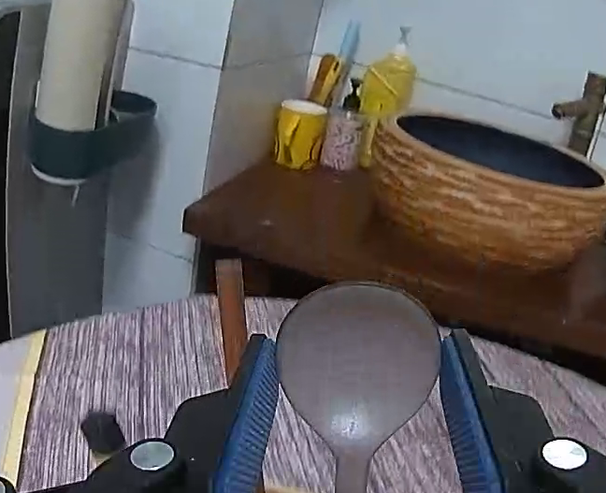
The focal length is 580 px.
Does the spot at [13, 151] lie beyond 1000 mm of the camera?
no
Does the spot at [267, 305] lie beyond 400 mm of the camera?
yes
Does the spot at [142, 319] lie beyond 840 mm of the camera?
no
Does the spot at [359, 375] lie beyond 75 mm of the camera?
yes
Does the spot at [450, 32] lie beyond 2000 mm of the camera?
no
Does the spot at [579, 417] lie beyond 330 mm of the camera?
yes
